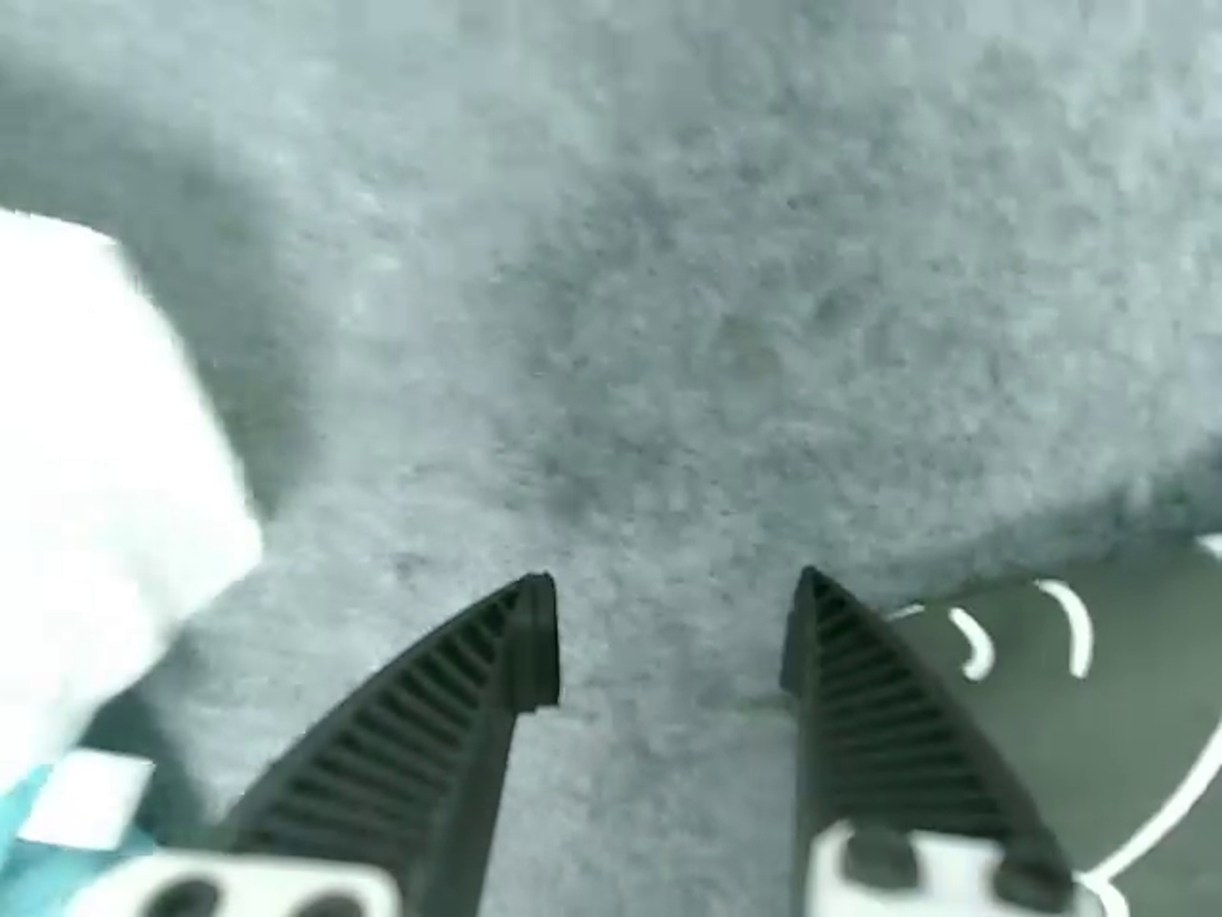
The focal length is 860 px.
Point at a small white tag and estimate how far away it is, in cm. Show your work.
Location: (86, 803)
Opposite edges: (67, 847), (106, 753)
Span in pixels = √((106 − 67)² + (847 − 753)²) = 102 px
Real span ≈ 1.4 cm
Depth = focal length × real span ÷ span in pixels = 860 × 1.4 ÷ 102 = 11.8 cm
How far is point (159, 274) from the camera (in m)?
0.132
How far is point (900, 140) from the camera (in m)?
0.129
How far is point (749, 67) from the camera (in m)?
0.127
